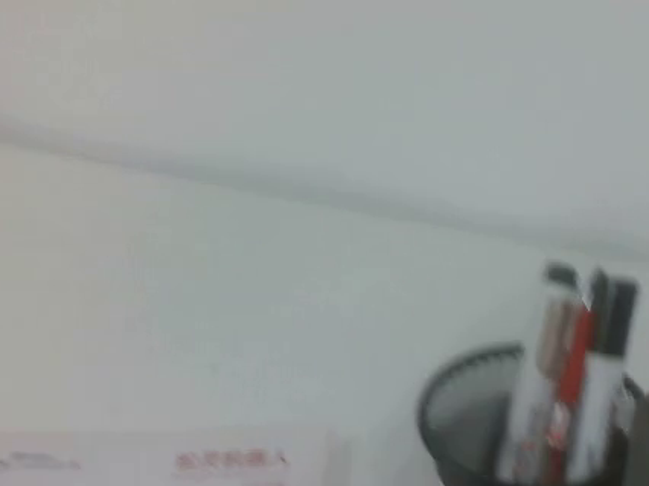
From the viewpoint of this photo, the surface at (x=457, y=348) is 59 cm away.
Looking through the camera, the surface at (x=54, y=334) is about 65 cm away.
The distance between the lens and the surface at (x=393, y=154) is 70 cm.
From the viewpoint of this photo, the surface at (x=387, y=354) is 59 cm away.
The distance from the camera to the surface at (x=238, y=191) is 82 cm.
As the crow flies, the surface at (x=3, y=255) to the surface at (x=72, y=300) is 11 cm.
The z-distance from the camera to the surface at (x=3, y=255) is 76 cm.
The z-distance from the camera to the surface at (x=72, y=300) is 68 cm.
